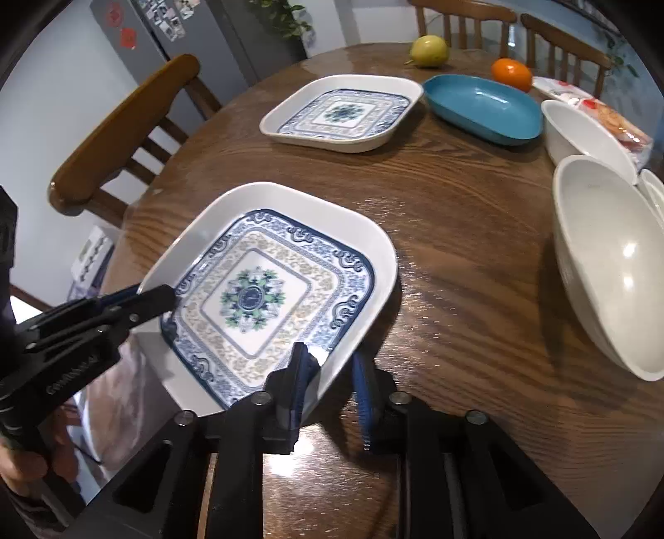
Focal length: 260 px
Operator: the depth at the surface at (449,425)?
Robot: 65 mm
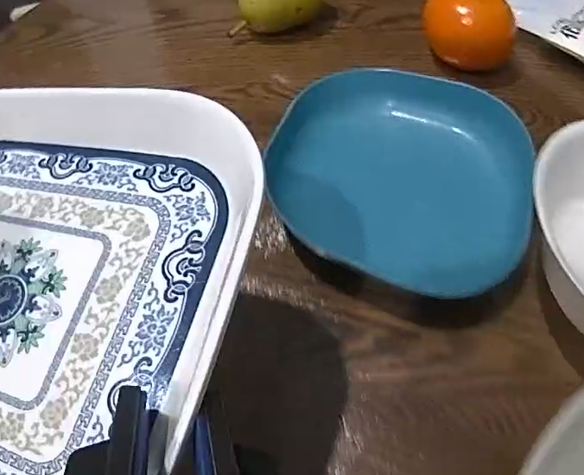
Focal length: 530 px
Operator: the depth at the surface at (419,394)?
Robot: 207 mm
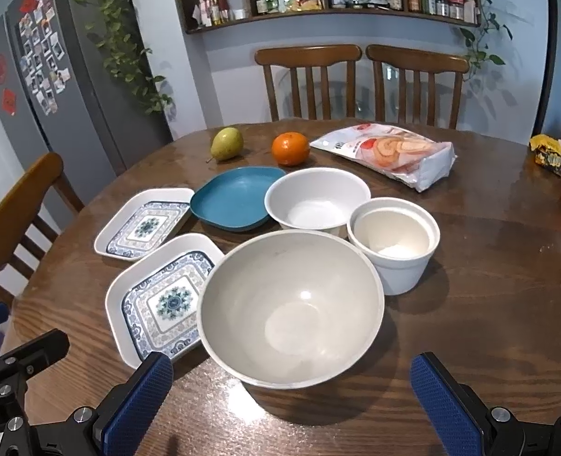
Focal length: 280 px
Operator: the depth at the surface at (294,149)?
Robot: 434 mm
